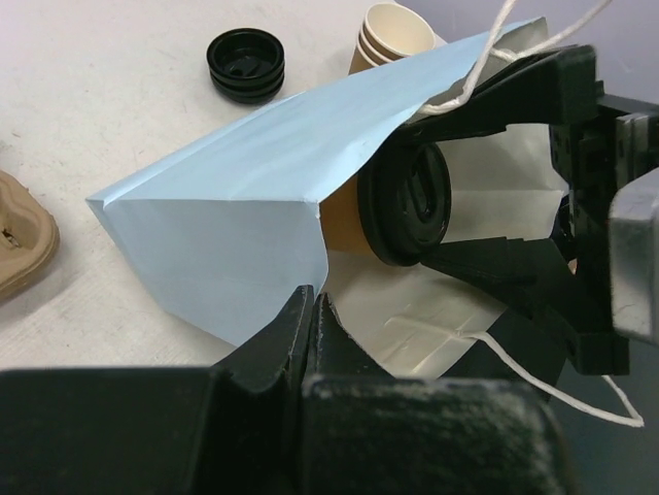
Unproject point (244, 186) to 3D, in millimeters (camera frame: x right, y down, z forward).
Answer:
(-33, -26, 160)

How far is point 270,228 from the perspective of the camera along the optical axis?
15.0 cm

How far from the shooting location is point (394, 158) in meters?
0.228

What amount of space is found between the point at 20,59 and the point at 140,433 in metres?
0.557

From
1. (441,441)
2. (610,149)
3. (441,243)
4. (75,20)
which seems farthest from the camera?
(75,20)

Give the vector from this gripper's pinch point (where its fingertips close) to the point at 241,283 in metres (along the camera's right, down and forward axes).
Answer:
(-0.034, -0.003, 0.037)

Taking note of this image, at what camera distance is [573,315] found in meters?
0.168

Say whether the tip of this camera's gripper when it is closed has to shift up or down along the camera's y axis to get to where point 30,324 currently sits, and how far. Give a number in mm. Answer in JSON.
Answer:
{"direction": "down", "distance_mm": 43}

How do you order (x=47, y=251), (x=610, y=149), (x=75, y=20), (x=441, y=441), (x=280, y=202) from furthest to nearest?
(x=75, y=20), (x=47, y=251), (x=610, y=149), (x=280, y=202), (x=441, y=441)

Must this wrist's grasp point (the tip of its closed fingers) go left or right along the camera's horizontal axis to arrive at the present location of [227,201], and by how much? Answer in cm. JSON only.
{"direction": "left", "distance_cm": 3.4}

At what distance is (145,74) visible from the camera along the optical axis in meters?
0.471

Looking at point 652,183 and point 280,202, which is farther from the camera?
point 280,202

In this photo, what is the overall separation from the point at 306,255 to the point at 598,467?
472 millimetres

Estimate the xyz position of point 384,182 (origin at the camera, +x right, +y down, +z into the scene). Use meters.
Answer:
(0.032, -0.039, 0.228)

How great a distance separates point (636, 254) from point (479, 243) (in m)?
0.151

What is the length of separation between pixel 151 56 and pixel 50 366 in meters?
0.367

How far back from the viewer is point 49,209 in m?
0.375

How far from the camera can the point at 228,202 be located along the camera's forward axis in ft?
0.519

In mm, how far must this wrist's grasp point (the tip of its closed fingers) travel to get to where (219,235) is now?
55

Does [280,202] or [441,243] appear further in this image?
[441,243]

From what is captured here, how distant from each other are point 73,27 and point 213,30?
0.163 meters

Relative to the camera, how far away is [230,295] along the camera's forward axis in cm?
20.1

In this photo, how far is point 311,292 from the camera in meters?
0.139

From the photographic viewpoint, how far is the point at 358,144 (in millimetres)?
148

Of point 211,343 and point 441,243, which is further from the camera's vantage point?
point 211,343

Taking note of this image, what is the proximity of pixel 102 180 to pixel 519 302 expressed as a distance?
39.0cm

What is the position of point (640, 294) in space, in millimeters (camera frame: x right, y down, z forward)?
(75, 10, 96)
